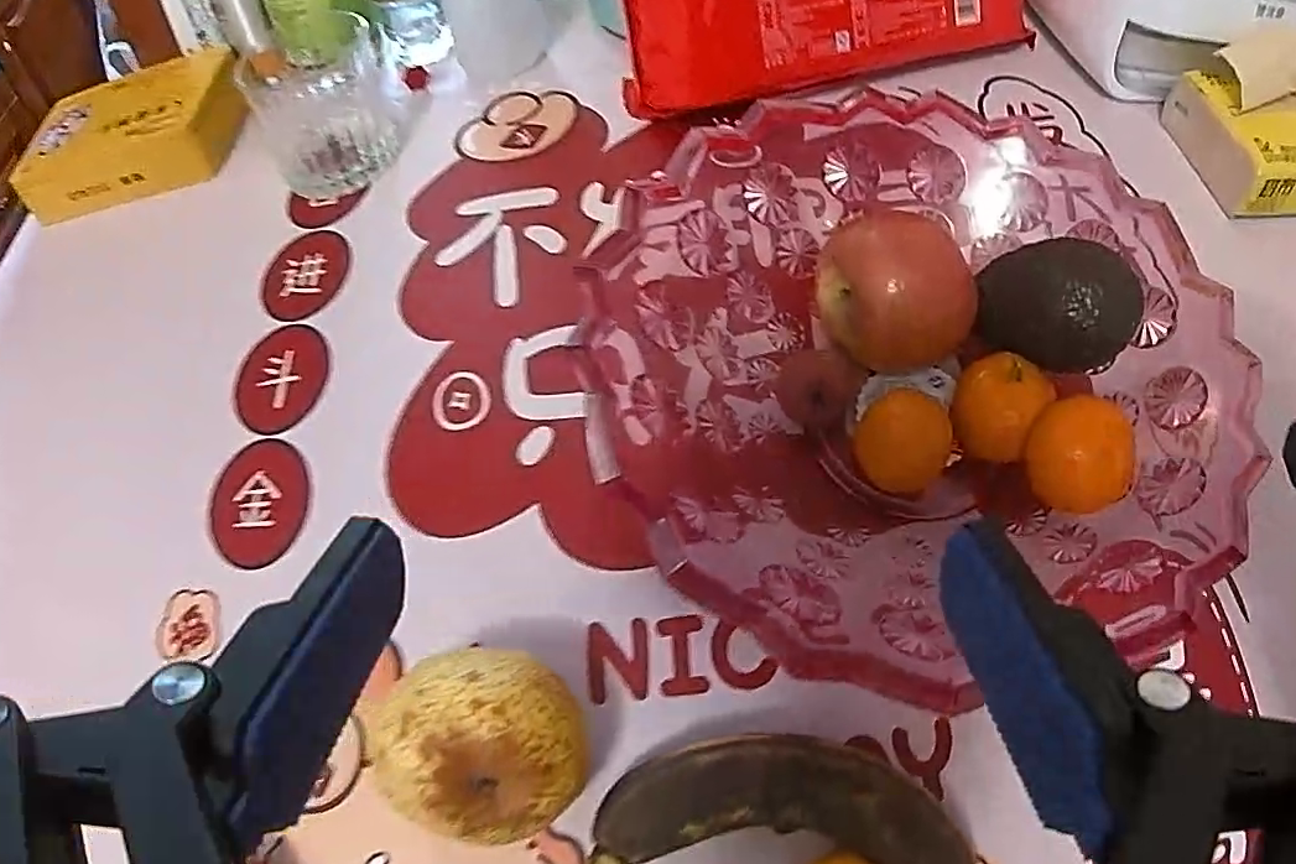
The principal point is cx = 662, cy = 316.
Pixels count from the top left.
Give three numbers, x, y, z, in inches: the position of the dark avocado relative to the camera, with axes x right, y down, z forward.
(6.2, -0.3, 10.7)

What are the camera-frame x, y, z coordinates of the apple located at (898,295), in inches? The axes are x right, y down, z forward.
(3.6, -0.5, 11.4)

